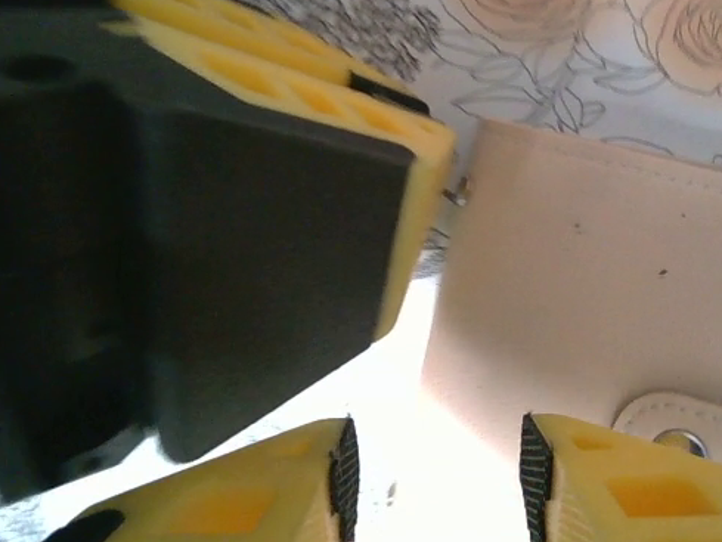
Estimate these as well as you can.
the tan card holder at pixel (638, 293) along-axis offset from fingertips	2.3 cm.
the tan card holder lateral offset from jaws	Right 3.8 cm.
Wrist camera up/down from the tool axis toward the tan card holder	Up.
